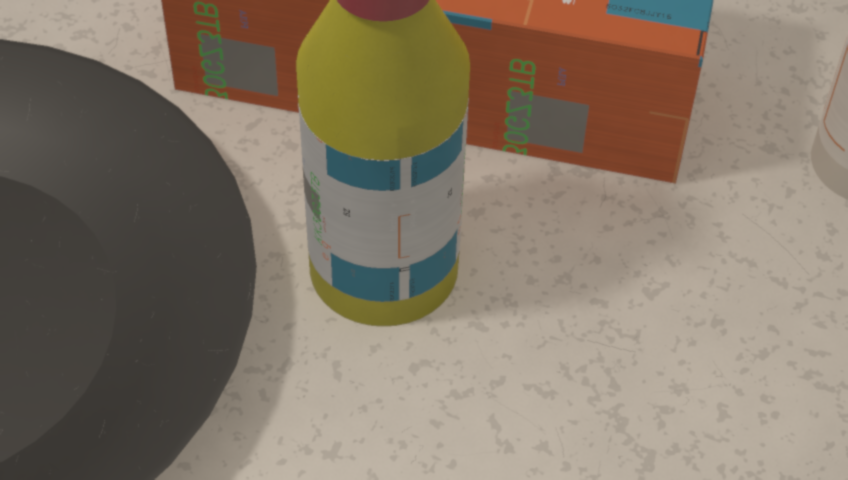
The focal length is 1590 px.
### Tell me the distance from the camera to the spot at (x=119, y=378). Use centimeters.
53.4 cm

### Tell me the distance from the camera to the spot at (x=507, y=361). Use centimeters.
55.0 cm

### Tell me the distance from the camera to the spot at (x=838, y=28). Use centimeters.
65.5 cm

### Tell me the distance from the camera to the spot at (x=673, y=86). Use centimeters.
56.1 cm

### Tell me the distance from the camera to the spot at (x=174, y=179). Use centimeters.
57.6 cm

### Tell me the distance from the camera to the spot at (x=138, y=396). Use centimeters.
52.5 cm

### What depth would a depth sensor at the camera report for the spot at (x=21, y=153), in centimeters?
59.5 cm

